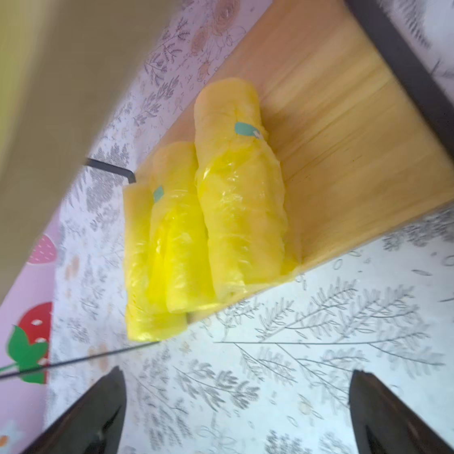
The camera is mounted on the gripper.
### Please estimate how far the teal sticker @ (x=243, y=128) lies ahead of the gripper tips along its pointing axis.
Approx. 0.130 meters.

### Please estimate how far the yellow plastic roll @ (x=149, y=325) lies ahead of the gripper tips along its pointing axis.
Approx. 0.111 meters.

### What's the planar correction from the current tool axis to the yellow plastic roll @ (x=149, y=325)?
Left 0.073 meters, down 0.076 meters.

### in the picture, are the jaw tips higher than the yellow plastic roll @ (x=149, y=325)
No.

